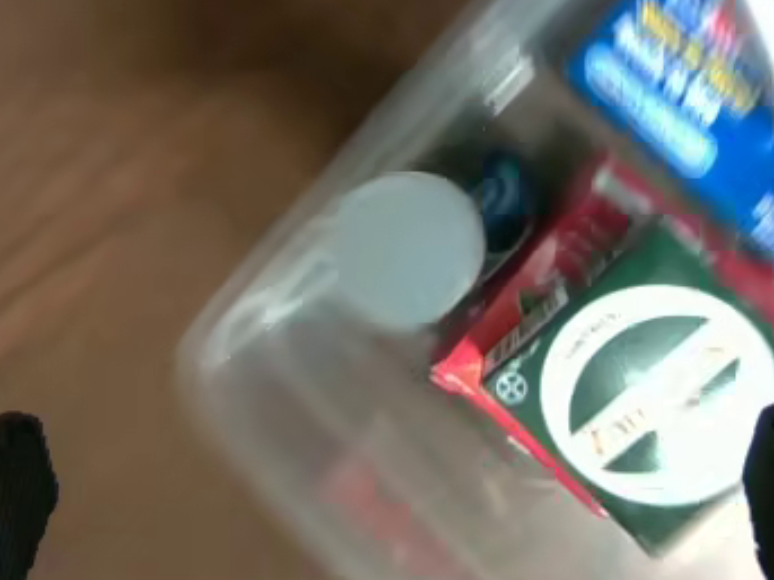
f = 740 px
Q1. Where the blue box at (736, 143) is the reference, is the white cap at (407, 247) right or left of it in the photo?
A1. Left.

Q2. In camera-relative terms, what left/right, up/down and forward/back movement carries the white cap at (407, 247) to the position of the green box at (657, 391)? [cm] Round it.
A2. Right: 6 cm / down: 4 cm / forward: 4 cm.

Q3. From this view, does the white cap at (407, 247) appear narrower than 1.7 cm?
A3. Nope.

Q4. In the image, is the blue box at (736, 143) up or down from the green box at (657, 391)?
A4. Up.

